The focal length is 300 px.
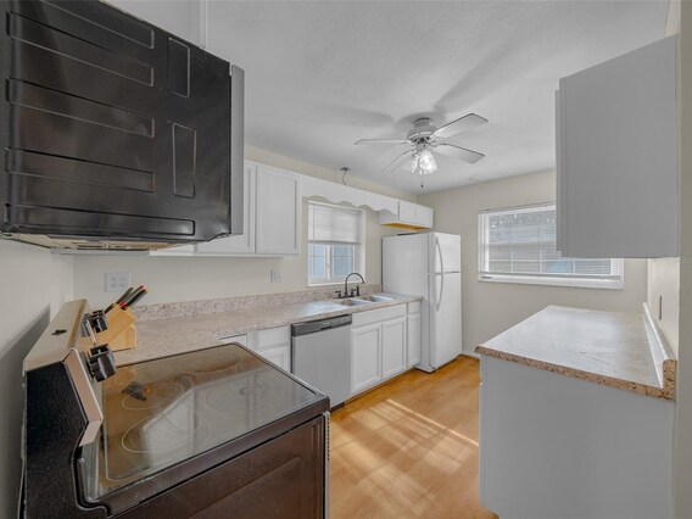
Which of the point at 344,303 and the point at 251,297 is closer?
the point at 251,297

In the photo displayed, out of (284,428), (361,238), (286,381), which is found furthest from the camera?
(361,238)

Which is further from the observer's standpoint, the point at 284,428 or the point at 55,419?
the point at 284,428

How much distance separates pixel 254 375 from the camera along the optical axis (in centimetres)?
102

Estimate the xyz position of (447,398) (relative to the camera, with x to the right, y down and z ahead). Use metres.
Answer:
(0.97, 1.35, 2.95)

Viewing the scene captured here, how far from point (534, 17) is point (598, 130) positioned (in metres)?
0.58

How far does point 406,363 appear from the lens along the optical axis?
3451 mm

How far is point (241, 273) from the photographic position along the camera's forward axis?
2.70m

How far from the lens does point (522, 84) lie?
6.00 feet

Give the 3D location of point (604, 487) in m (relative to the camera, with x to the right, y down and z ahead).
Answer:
(1.03, 0.91, 1.25)

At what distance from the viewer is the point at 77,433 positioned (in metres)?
0.46

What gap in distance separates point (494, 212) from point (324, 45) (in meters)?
3.25

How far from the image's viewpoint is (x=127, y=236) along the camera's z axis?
0.57 m

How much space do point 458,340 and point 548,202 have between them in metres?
1.98

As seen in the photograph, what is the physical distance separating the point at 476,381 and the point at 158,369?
10.6 ft

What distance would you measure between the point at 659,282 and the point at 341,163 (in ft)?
8.51

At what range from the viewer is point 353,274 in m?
3.76

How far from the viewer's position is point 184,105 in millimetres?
603

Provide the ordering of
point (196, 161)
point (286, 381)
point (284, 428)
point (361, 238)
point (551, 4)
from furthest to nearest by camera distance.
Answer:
1. point (361, 238)
2. point (551, 4)
3. point (286, 381)
4. point (284, 428)
5. point (196, 161)

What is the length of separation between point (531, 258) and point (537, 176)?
3.22 ft

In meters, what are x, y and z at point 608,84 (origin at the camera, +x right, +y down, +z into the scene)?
(1.00, -0.67, 1.20)

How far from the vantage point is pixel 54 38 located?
17.7 inches

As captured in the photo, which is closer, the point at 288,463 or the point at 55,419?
the point at 55,419
